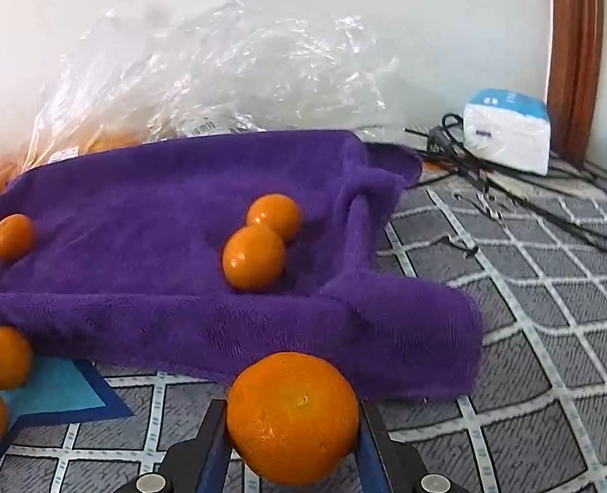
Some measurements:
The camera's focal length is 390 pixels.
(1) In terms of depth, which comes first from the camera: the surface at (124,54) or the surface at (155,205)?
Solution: The surface at (155,205) is closer to the camera.
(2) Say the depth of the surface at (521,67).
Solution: Roughly 43 centimeters from the viewpoint.
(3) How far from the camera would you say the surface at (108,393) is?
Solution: Approximately 15 centimeters.
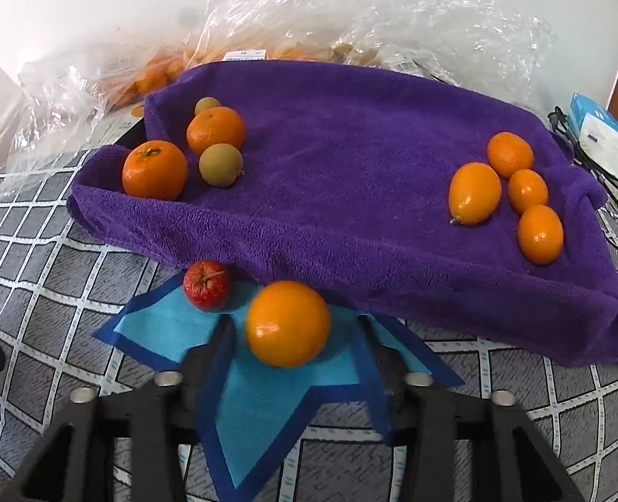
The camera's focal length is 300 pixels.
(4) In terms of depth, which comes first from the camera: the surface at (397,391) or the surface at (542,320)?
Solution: The surface at (397,391) is closer to the camera.
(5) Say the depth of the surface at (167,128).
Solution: Roughly 19 centimeters from the viewpoint.
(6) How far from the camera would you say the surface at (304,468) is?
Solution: Approximately 9 centimeters.
